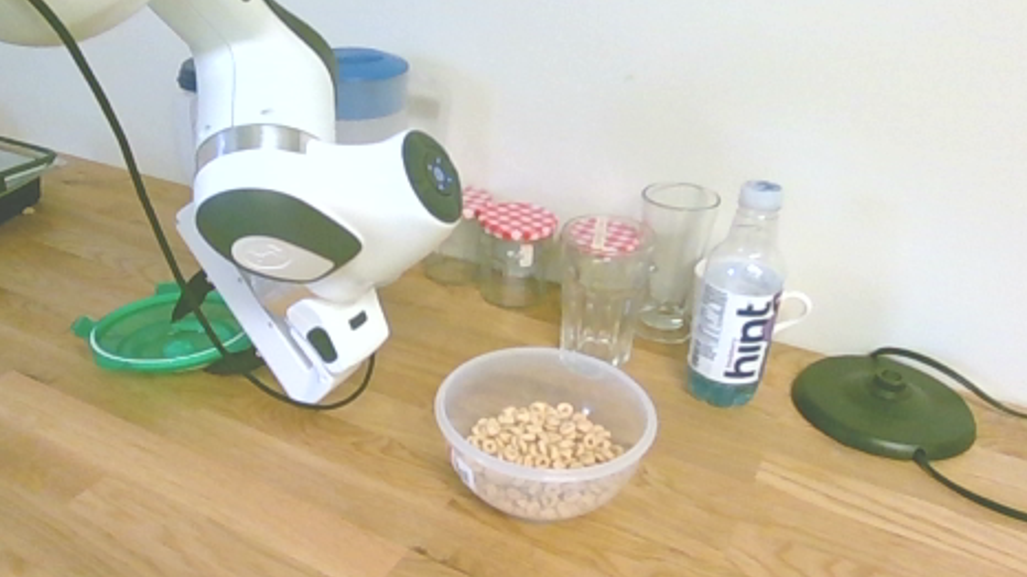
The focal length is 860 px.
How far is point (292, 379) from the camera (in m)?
0.73
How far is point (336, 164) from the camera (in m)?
0.55
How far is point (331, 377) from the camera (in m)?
0.69
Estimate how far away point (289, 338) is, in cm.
71.6
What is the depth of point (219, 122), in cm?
55.4
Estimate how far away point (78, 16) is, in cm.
36.7
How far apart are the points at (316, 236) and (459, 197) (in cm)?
10.9
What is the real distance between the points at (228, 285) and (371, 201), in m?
0.22
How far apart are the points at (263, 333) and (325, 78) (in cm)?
23.2
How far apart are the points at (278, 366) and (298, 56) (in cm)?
27.0
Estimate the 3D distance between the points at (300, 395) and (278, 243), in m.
0.22
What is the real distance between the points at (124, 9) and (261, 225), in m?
0.18
